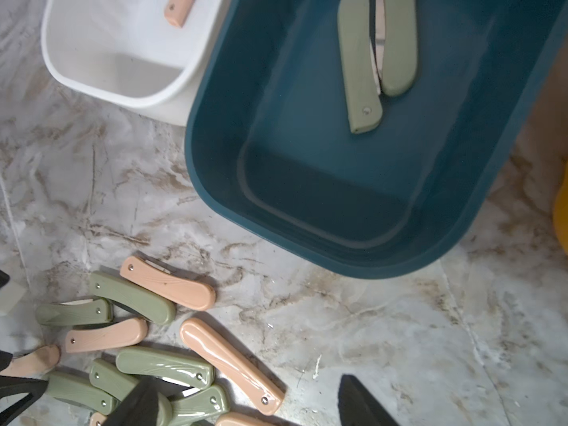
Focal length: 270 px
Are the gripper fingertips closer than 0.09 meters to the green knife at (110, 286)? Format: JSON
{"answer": false}
